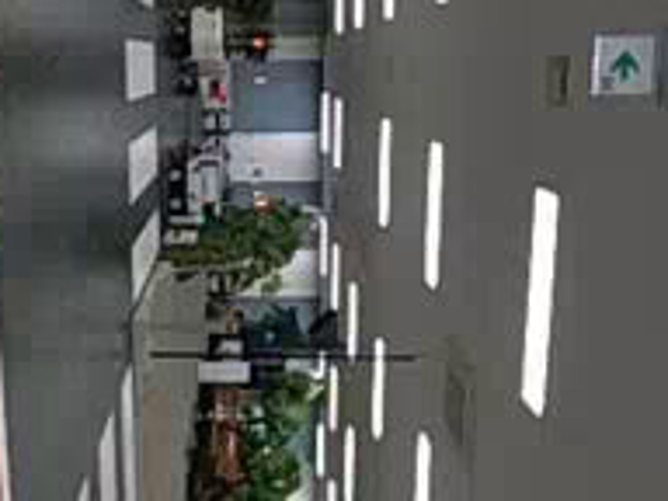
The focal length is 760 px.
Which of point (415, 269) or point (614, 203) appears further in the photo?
point (415, 269)

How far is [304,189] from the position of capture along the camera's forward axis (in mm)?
11381

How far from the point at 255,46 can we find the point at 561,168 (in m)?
7.483

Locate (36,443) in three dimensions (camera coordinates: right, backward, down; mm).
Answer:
(-1542, -3795, 1008)

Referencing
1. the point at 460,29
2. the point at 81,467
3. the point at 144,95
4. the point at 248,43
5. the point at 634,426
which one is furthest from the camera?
the point at 248,43

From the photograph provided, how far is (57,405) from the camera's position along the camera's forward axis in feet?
13.734

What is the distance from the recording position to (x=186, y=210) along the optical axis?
9.719 meters

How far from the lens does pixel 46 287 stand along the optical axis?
12.937ft

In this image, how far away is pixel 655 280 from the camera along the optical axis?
10.687 feet

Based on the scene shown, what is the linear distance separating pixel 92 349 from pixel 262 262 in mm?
4489

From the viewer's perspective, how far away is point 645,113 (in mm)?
3281

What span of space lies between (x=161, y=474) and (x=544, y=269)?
17.589 feet

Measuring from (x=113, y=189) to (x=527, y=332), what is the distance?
3197 millimetres

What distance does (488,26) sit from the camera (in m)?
5.251

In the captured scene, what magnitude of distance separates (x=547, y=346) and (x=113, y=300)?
3203 millimetres

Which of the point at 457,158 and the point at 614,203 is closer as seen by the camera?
the point at 614,203

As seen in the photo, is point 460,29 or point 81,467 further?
point 460,29

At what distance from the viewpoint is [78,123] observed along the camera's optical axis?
4.612 m

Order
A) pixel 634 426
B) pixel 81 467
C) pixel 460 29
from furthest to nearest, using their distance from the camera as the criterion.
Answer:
pixel 460 29 → pixel 81 467 → pixel 634 426

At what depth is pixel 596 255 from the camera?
3774 millimetres

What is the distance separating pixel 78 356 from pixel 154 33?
4765mm

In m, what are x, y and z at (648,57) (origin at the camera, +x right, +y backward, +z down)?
(1.190, -3.057, -0.748)

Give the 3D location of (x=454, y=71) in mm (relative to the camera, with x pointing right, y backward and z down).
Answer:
(929, -6116, -1430)
